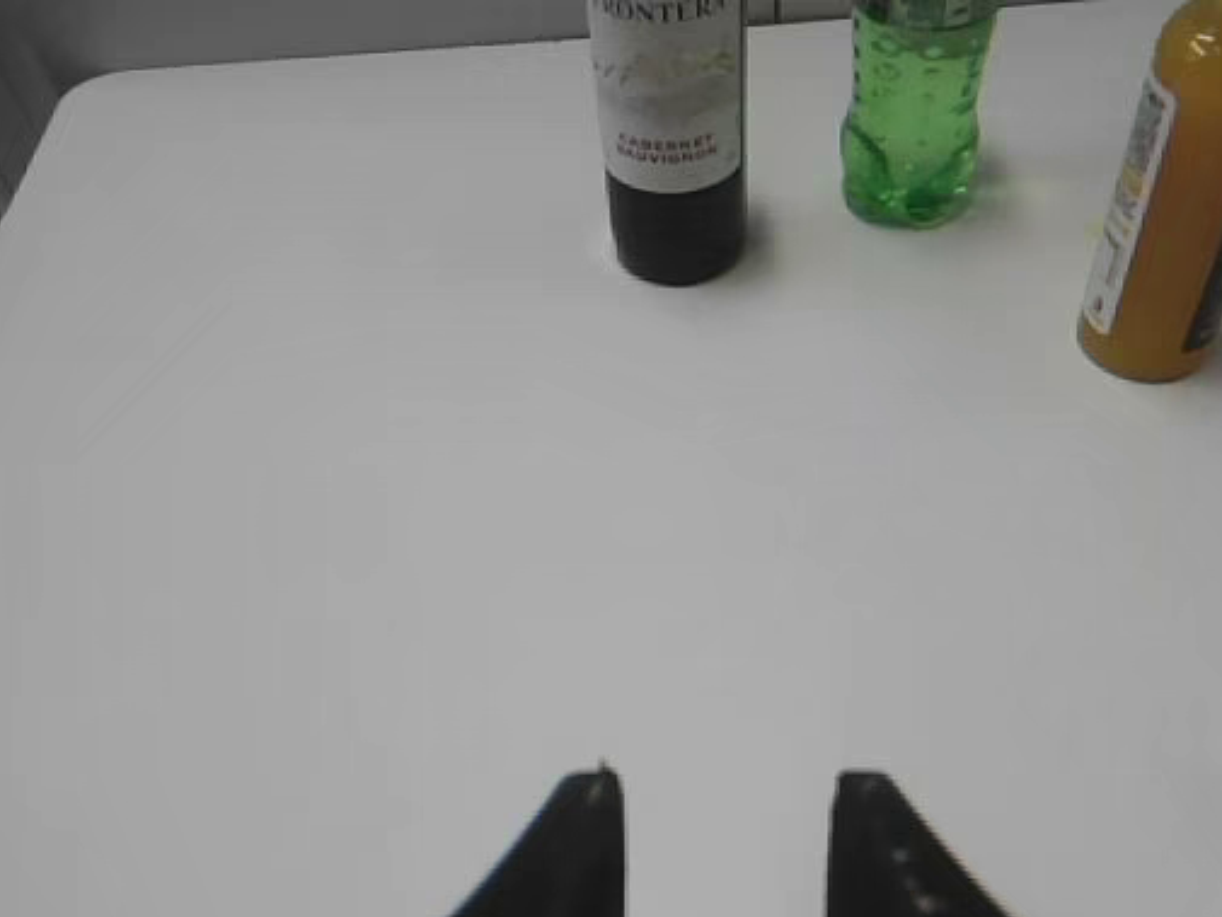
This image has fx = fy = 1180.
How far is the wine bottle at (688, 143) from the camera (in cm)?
50.2
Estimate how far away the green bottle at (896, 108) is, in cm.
52.2
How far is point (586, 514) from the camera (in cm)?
45.7
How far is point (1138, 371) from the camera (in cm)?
48.1
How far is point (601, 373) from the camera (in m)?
0.508
